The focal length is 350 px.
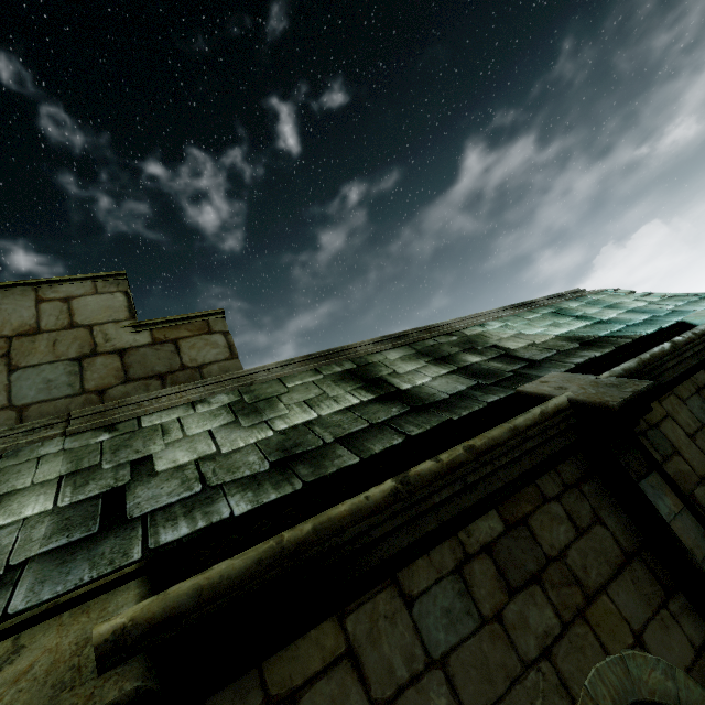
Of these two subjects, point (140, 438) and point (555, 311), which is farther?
point (555, 311)

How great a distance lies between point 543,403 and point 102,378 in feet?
13.4

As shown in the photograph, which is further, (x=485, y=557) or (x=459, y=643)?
(x=485, y=557)

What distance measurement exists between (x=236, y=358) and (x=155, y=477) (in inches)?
74.8

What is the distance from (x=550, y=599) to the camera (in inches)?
85.4

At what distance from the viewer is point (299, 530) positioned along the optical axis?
1.72 metres

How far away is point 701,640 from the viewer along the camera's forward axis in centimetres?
234

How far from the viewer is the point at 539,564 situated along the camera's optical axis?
2.27m

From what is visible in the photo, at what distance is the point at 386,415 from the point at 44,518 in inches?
92.5

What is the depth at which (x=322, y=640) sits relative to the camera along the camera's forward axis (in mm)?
1716

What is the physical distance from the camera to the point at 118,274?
13.9ft

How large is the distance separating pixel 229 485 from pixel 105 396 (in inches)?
81.3

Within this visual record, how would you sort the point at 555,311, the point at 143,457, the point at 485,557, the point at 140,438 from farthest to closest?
the point at 555,311, the point at 140,438, the point at 143,457, the point at 485,557

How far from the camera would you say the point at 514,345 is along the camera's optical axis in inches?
177

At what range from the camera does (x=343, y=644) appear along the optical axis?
173cm

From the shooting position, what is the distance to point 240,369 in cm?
408

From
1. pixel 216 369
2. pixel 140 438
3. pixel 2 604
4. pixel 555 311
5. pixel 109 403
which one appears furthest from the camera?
pixel 555 311

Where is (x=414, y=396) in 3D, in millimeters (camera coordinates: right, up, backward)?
(586, -410, -3320)

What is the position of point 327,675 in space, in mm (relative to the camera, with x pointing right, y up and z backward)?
(-116, -1514, -1650)

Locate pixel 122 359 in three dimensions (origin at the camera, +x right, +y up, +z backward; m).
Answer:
(-2.41, -0.08, -3.71)

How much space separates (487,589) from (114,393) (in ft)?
11.8

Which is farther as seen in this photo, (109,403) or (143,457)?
(109,403)

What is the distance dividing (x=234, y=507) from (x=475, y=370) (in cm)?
278
